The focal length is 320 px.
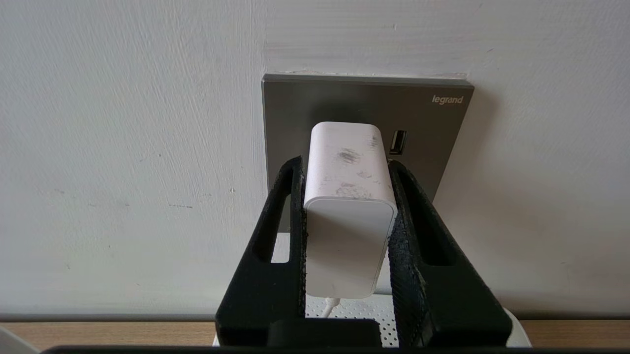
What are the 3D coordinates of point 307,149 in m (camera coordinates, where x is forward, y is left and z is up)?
(0.142, 0.004, 0.014)

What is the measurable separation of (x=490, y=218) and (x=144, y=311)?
246mm

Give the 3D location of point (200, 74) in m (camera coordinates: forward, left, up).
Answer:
(0.128, 0.047, 0.042)

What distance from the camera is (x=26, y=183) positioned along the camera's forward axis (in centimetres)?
15.8

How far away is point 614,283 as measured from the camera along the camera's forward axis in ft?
0.800

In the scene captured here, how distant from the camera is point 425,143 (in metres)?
0.143

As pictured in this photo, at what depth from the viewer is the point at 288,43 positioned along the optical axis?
12.2 centimetres

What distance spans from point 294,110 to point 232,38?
1.39 inches

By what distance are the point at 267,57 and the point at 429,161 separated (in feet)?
0.280

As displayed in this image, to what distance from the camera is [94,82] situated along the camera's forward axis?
0.422ft

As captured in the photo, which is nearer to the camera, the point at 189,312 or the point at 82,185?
the point at 82,185

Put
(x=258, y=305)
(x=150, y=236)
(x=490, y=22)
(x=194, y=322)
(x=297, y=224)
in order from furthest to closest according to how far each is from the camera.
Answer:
1. (x=194, y=322)
2. (x=150, y=236)
3. (x=490, y=22)
4. (x=297, y=224)
5. (x=258, y=305)

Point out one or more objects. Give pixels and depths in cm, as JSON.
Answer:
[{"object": "adapter", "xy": [347, 216], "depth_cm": 10.0}, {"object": "dark grey wall socket", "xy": [433, 128], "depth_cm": 13.8}]

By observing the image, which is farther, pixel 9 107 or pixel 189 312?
pixel 189 312

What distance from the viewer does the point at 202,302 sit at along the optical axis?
0.231m

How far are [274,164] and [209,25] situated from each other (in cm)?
6.1

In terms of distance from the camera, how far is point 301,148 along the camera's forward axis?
5.58 inches

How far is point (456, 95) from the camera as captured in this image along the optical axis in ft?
0.424
